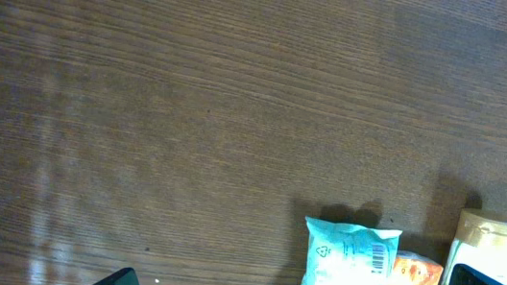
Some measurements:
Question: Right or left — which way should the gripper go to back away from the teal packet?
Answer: left

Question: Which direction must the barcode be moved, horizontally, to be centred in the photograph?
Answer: left

